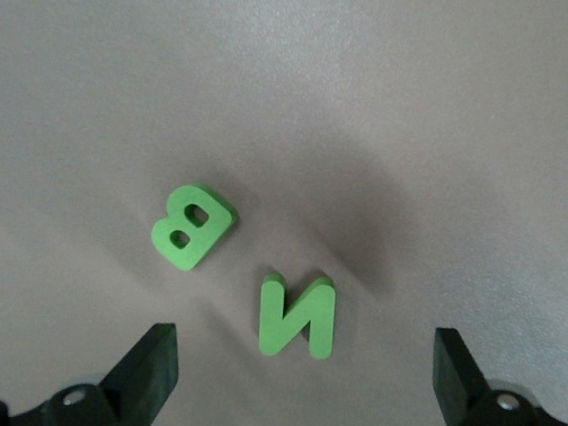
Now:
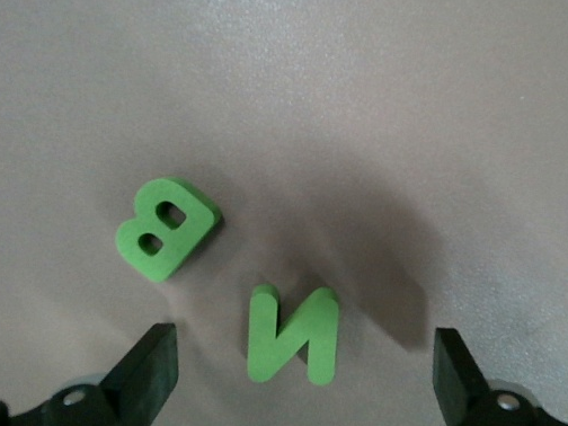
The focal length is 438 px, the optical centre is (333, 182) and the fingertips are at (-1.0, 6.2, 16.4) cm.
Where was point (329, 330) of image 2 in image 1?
[327, 313]
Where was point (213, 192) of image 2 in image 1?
[231, 195]
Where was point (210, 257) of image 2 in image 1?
[228, 250]
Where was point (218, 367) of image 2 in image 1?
[236, 342]
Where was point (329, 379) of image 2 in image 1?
[328, 354]
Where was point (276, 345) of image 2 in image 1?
[283, 325]
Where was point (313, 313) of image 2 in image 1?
[314, 299]
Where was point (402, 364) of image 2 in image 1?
[394, 342]
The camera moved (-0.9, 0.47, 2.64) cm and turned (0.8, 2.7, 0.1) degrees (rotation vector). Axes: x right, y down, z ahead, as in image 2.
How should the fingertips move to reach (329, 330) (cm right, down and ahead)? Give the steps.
Match in image 1: (327, 313)
Lens distortion: small
With the camera's turn undone = (327, 313) rotated by (-0.8, -2.7, -0.1) degrees = (306, 320)
Disparity in x = 306 - 329 = -23 px
Pixels from centre = 306 - 333 = -27 px
Depth = (focal length * move right - pixels from centre * move ahead) / disparity = (438 * (-0.9) - (-27) * 2.64) / (-23) = (-394.2 - (-71.28)) / (-23) = -322.92 / (-23) = 14.0 cm
Right of the camera = (x - centre x) * depth / focal length = (329 - 333) * 14.0 / 438 = -0.1 cm
Down from the camera = (y - centre y) * depth / focal length = (330 - 182) * 14.0 / 438 = 4.7 cm
Offset = (right, down, depth) - fingertips = (-0.1, 4.7, 14.0) - (-1.0, 6.2, 16.4) = (0.9, -1.5, -2.4) cm
Would the fingertips close on that exact spot? maybe
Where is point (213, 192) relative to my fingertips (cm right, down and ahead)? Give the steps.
Match in image 1: (231, 195)
Lens distortion: small
With the camera's turn undone = (231, 195) rotated by (-0.8, -2.7, -0.1) degrees = (209, 202)
Disparity in y = 202 - 192 = 10 px
Pixels from centre = 202 - 182 = 20 px
Depth = (focal length * move down - pixels from centre * move ahead) / disparity = (438 * 0.47 - 20 * 2.64) / 10 = (205.86 - 52.8) / 10 = 153.06 / 10 = 15.3 cm
Right of the camera = (x - centre x) * depth / focal length = (213 - 333) * 15.3 / 438 = -4.2 cm
Down from the camera = (y - centre y) * depth / focal length = (192 - 182) * 15.3 / 438 = 0.3 cm
Offset = (right, down, depth) - fingertips = (-4.2, 0.3, 15.3) - (-1.0, 6.2, 16.4) = (-3.2, -5.9, -1.1) cm
Would the fingertips close on that exact spot? no
